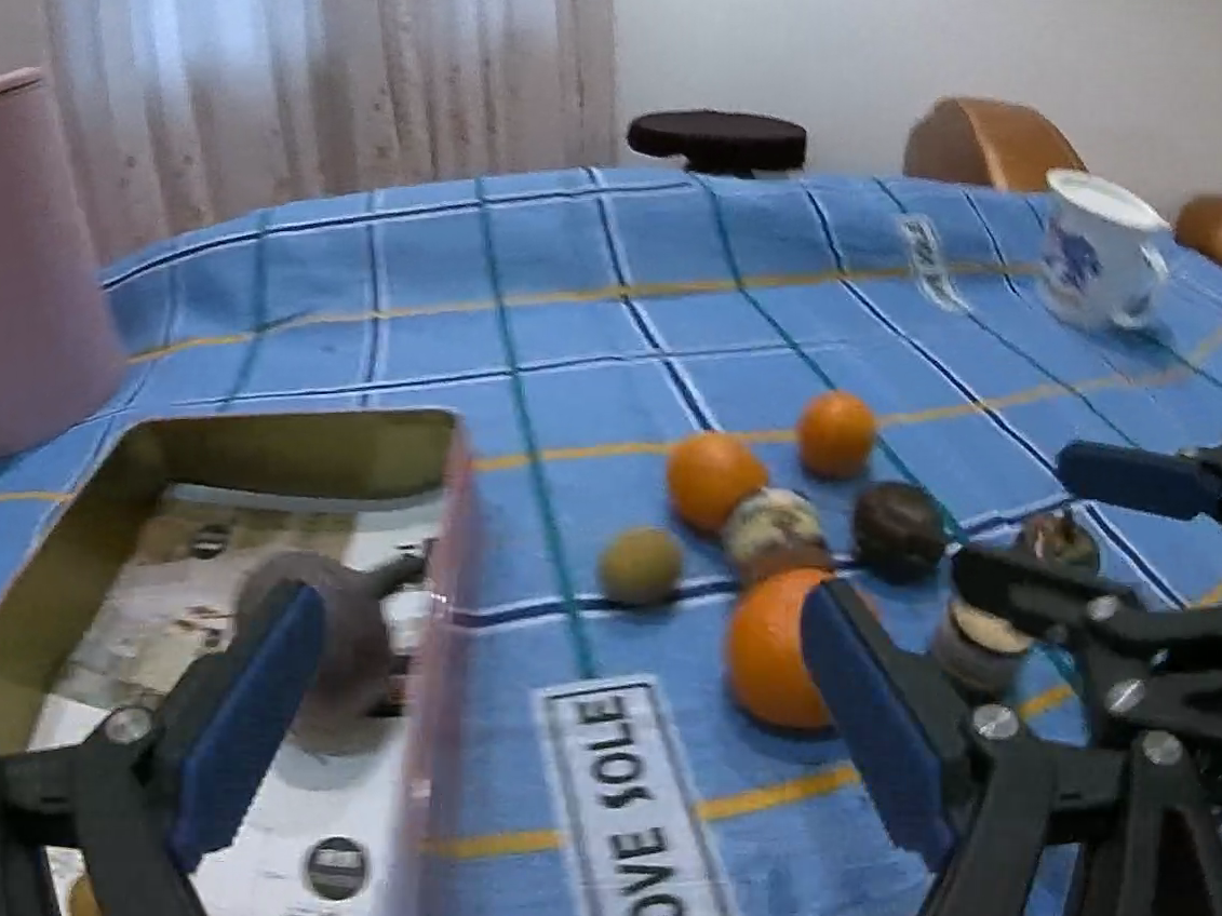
As far as I can tell, the small brown-green fruit located at [641, 565] is 20.5 cm from the camera.
Ranking the open pink tin located at [428, 751] and the grey-brown round fruit located at [352, 643] by depth, the farther comes out as the grey-brown round fruit.
The small brown-green fruit located at [641, 565] is roughly 2.8 cm across.
Measured in 3D, the distance from the open pink tin located at [428, 751] to the small brown-green fruit located at [641, 565] is 9.5 cm.
